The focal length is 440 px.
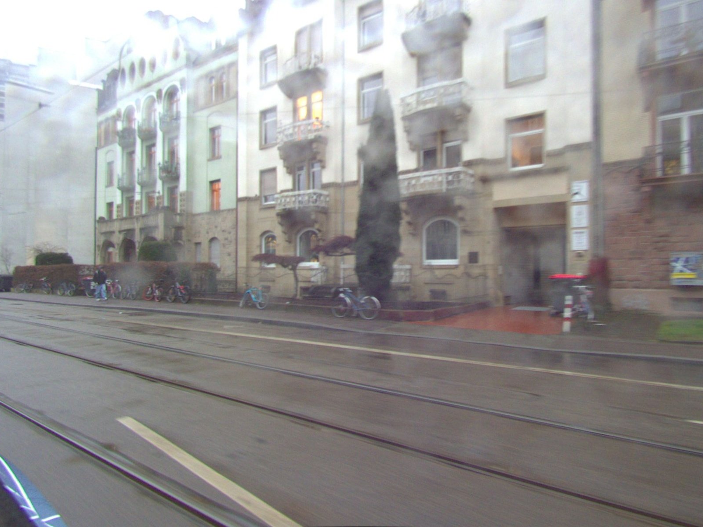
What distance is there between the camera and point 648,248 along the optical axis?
14.2 metres

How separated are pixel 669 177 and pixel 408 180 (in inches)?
359

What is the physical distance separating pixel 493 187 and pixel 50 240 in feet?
165

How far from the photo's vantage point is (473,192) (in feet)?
57.7

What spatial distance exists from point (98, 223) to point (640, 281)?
40.7 metres

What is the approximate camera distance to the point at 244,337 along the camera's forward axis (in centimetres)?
1087

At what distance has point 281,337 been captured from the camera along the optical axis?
1096cm

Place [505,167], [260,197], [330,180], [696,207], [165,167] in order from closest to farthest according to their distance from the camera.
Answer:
[696,207], [505,167], [330,180], [260,197], [165,167]

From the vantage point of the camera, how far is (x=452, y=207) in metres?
18.2

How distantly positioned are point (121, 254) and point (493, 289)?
27.4 metres

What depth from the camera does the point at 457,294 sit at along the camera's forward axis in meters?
17.9

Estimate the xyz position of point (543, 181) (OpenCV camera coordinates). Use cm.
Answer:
(713, -297, 1605)

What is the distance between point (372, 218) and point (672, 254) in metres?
9.67

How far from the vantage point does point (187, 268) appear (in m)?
24.4

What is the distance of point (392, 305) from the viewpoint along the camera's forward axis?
1511cm

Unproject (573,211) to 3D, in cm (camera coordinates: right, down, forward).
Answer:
(789, -179, 1540)

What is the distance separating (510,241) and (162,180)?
78.7 feet

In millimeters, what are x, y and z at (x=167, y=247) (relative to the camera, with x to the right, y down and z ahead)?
(-10373, -870, 24972)

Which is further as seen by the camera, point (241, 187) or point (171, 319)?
point (241, 187)

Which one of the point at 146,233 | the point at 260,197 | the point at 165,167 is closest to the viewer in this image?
the point at 260,197

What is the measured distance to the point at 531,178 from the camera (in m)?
16.3

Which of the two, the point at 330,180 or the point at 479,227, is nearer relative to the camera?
the point at 479,227

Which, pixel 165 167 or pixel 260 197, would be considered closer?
pixel 260 197
